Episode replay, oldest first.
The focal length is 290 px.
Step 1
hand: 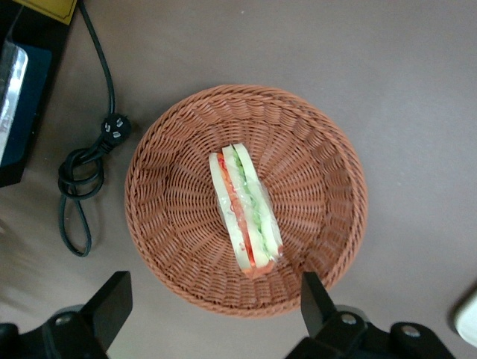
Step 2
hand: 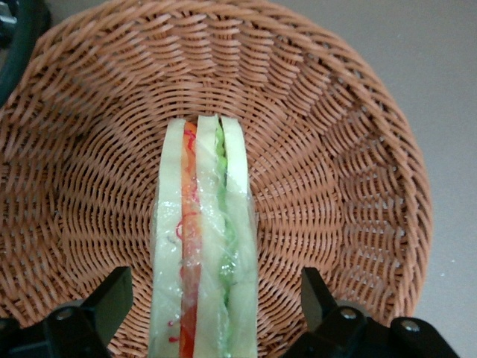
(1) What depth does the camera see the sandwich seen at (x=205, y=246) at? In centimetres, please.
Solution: 13.5 centimetres
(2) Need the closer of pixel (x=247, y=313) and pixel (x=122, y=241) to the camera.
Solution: pixel (x=247, y=313)
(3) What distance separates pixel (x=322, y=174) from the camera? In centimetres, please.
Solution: 21.1 centimetres
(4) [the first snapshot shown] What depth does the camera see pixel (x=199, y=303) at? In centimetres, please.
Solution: 38.3 centimetres
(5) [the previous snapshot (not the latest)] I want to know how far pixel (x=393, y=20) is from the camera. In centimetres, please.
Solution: 33.4 centimetres
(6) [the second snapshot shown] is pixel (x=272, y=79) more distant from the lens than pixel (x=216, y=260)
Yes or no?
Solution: yes
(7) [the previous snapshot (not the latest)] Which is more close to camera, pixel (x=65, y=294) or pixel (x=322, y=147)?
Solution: pixel (x=322, y=147)
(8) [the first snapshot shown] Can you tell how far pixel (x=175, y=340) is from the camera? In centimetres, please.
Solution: 47.1 centimetres
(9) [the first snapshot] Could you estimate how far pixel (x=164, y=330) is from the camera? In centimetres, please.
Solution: 46.9 centimetres
